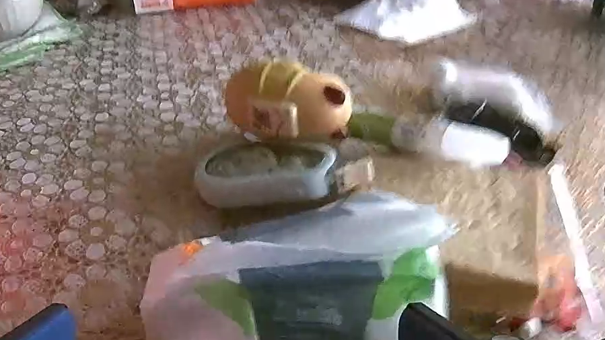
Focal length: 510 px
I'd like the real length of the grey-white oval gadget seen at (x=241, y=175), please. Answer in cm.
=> 7.6 cm
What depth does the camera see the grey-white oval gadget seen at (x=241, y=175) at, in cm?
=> 27.2 cm
